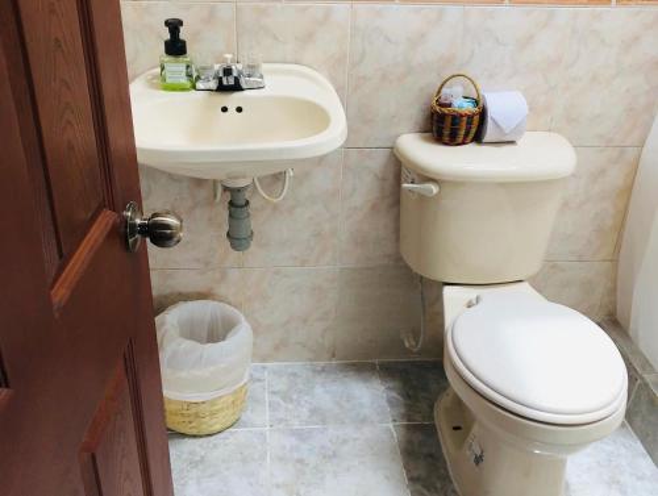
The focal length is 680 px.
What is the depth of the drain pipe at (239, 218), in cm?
163.6
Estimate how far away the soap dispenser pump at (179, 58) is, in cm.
150.3
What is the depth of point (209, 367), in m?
1.718
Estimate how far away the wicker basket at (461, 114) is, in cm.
162.7
